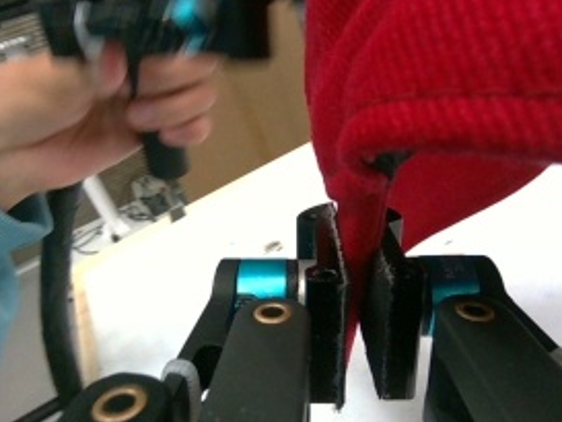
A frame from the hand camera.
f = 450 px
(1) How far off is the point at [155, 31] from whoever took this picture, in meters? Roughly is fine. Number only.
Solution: 0.14
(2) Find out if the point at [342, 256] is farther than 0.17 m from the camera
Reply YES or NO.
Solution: NO
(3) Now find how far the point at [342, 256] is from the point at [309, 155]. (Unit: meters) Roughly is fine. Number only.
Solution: 0.51
